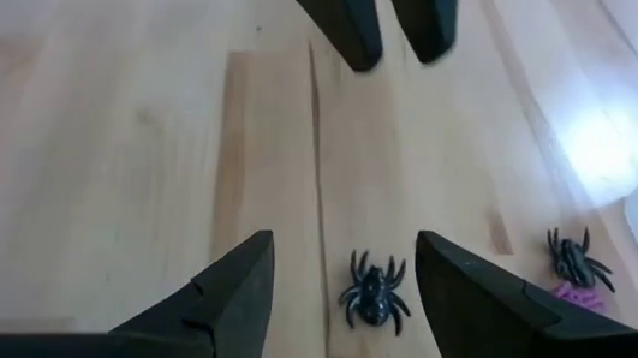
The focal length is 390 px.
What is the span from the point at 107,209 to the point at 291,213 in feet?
0.24

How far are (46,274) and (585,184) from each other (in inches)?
9.72

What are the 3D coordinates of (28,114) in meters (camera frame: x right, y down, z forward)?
(-0.128, -0.028, 0.170)

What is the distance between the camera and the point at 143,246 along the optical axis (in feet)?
0.49

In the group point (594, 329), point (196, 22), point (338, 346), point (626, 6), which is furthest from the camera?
point (626, 6)

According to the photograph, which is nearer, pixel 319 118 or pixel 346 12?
pixel 346 12

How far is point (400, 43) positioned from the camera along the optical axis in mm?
235

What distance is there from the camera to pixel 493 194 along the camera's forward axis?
7.45 inches

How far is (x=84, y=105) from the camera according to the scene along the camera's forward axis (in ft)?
0.58

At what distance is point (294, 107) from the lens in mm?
196

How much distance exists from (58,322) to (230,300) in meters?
0.10

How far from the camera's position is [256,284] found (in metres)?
0.08

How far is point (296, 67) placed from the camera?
0.21 m

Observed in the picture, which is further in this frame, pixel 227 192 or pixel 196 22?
pixel 196 22

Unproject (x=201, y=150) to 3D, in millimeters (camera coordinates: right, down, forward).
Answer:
(-53, -13, 175)

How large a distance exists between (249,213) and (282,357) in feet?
0.19

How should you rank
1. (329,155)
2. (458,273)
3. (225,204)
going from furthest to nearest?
(329,155), (225,204), (458,273)

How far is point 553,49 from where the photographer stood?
25.9 cm

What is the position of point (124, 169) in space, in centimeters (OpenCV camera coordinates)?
(-8.2, -0.4, 16.4)

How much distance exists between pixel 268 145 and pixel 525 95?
0.513 ft

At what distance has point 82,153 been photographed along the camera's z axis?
0.540 feet

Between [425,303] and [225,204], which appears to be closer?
[425,303]

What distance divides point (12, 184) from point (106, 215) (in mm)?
40
